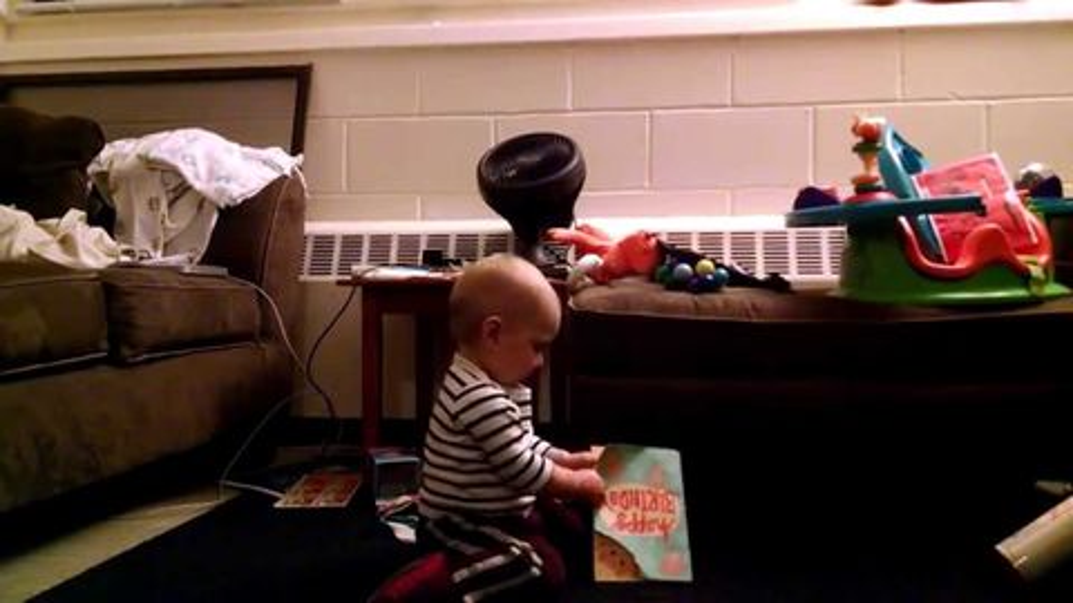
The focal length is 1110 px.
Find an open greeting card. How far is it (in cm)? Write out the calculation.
Position in the image: (642, 517)
Edges: (640, 447), (644, 579)
Span in the image = √((644 - 640)² + (579 - 447)²) = 132 px
True span ≈ 20.2 cm
Distance = focal length · true span / span in the image = 1110 · 20.2 / 132 = 169.9 cm
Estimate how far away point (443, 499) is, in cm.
165.5
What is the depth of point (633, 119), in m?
2.69
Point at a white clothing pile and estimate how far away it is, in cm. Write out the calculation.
Position in the image: (179, 186)
Edges: (112, 204), (300, 157)
Span in the image = √((300 - 112)² + (204 - 157)²) = 194 px
True span ≈ 42.5 cm
Distance = focal length · true span / span in the image = 1110 · 42.5 / 194 = 243.2 cm
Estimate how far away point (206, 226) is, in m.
2.42
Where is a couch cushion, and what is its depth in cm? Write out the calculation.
Position in the image: (175, 311)
Edges: (108, 311), (260, 313)
Span in the image = √((260 - 108)² + (313 - 311)²) = 152 px
True span ≈ 28.5 cm
Distance = focal length · true span / span in the image = 1110 · 28.5 / 152 = 208.1 cm
